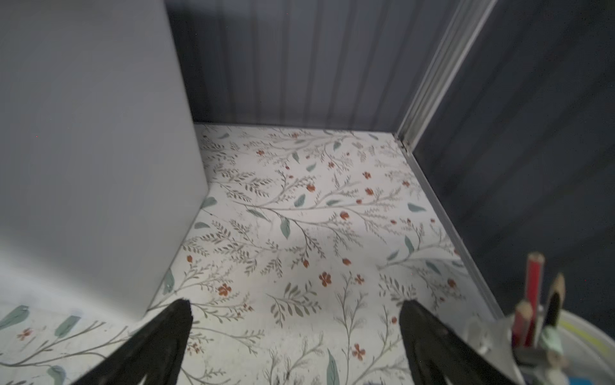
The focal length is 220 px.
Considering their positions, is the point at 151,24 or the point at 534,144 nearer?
the point at 151,24

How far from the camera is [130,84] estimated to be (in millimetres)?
168

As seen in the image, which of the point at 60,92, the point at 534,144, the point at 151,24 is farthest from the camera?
the point at 534,144

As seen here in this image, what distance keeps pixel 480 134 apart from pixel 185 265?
49.0 centimetres

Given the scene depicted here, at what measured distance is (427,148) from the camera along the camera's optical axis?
0.49 meters

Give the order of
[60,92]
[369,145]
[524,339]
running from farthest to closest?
[369,145]
[524,339]
[60,92]

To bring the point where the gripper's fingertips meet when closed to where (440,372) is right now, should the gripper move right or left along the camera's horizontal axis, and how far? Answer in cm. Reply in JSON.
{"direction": "right", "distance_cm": 5.2}

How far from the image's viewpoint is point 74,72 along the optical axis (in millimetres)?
128

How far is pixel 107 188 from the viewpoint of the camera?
165 millimetres

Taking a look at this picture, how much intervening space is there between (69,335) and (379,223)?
397mm

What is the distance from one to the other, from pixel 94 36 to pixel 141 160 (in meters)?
0.09

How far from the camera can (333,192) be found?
0.38 metres

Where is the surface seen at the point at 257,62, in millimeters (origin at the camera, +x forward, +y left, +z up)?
(426, 76, 231)

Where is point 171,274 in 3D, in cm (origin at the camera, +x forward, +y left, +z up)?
(27.0, 15.5, -10.2)

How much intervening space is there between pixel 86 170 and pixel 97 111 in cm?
3.8

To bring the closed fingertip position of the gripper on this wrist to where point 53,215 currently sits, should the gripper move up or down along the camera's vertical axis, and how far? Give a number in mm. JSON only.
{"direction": "up", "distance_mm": 34}

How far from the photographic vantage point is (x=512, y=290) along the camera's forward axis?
30.5cm

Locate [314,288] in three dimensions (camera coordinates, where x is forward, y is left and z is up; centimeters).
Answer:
(27.4, -2.3, -11.9)

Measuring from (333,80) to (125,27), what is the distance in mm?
377

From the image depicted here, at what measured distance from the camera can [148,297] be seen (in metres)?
0.24

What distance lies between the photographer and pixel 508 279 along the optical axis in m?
0.31

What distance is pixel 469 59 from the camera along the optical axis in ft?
1.27

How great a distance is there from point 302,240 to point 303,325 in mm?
102

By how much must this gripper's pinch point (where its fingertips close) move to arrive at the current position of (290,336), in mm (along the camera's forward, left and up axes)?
(145, 6, -104)

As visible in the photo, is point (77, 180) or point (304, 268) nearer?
point (77, 180)

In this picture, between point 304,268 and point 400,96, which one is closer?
point 304,268

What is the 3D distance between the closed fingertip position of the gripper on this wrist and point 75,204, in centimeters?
15.9
